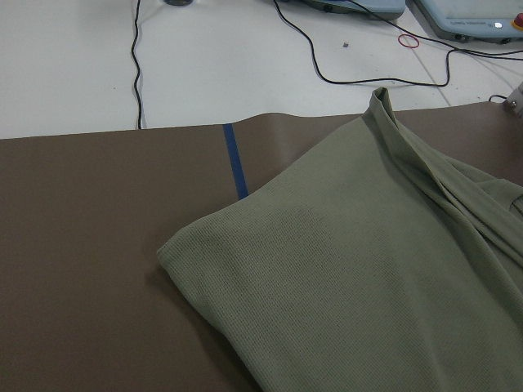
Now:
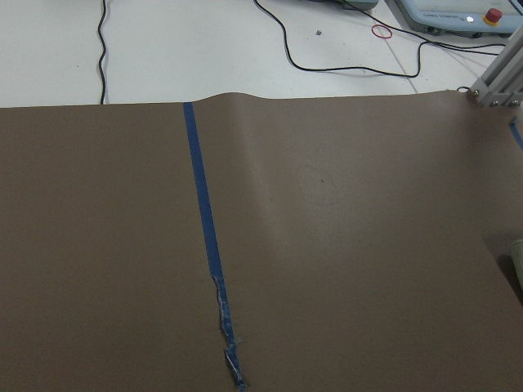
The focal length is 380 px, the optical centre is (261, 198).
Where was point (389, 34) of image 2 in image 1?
[416, 43]
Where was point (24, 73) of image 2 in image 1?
[64, 96]
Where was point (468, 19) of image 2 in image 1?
[496, 25]
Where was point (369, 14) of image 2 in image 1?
[395, 24]
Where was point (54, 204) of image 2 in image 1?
[107, 229]
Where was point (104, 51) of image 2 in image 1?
[138, 72]
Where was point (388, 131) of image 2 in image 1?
[427, 146]
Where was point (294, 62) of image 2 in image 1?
[323, 76]
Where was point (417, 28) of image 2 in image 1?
[444, 37]
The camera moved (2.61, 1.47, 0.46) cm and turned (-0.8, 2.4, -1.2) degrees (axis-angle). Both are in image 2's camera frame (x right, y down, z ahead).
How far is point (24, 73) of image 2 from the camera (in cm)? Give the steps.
Same point in image 1: (64, 96)
Lens distortion: small
With the camera's turn undone = (64, 96) rotated by (0.8, -2.4, 1.2) degrees = (45, 83)
Parallax in x = 45 - 24 = 21 px
Pixels from centre = 45 - 261 = -216 px
Depth = (focal length × move right - pixels from centre × move ahead) / parallax = (380 × 2.61 - (-216) × 0.46) / 21 = (991.8 - (-99.36)) / 21 = 1091.16 / 21 = 52.0 cm
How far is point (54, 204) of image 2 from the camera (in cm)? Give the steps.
Same point in image 1: (107, 229)
Lens distortion: small
With the camera's turn undone = (107, 229) rotated by (0.8, -2.4, 1.2) degrees = (88, 221)
Parallax in x = 88 - 54 = 34 px
Pixels from centre = 88 - 261 = -173 px
Depth = (focal length × move right - pixels from centre × move ahead) / parallax = (380 × 2.61 - (-173) × 0.46) / 34 = (991.8 - (-79.58)) / 34 = 1071.38 / 34 = 31.5 cm
